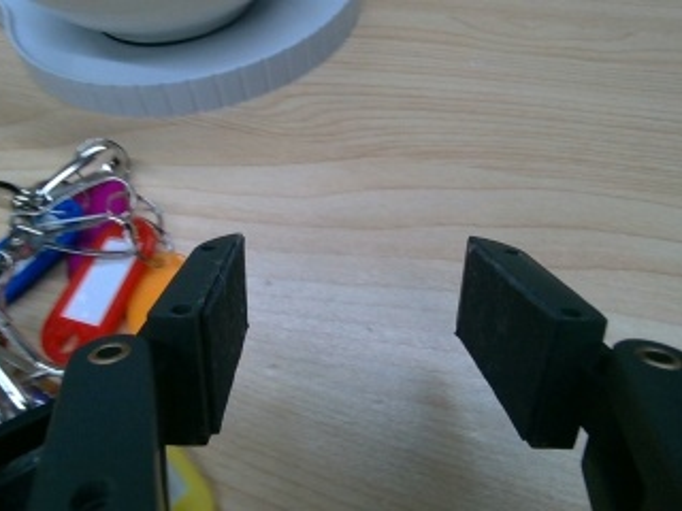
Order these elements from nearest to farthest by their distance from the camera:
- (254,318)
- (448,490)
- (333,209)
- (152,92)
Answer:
(448,490), (254,318), (333,209), (152,92)

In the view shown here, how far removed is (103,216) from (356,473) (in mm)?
105

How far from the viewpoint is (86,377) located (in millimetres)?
59

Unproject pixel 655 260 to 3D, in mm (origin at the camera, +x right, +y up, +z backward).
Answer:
(93, -2, -142)

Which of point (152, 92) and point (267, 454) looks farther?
point (152, 92)

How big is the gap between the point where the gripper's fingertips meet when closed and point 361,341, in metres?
0.024

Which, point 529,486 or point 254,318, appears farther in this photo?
point 254,318

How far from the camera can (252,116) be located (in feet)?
0.594

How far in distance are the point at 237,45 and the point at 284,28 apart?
2.1cm

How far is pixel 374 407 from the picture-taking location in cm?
11.9

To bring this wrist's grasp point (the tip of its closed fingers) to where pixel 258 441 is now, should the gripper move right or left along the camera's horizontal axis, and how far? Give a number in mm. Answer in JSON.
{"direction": "left", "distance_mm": 23}

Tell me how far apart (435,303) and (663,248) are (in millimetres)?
73

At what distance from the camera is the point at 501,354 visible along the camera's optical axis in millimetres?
86

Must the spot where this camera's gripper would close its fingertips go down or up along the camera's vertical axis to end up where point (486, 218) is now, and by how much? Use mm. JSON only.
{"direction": "up", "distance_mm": 18}

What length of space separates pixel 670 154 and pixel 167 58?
18.9 cm

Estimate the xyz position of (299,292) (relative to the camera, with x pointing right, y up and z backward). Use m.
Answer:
(-0.012, -0.011, -0.137)

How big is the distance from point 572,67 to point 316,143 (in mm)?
111

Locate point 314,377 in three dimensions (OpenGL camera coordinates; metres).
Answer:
(-0.007, -0.033, -0.123)

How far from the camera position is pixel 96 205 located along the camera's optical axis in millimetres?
150

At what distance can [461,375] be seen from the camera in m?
0.123

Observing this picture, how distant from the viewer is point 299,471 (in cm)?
11.0

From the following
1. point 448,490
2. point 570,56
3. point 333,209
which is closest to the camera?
point 448,490

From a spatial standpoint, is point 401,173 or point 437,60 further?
point 437,60

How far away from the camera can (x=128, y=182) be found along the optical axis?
0.161 m

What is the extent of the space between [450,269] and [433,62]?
0.103 metres

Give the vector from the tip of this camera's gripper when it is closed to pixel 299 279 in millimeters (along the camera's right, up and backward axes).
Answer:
(-15, -1, -27)

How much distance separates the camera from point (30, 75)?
7.69 inches
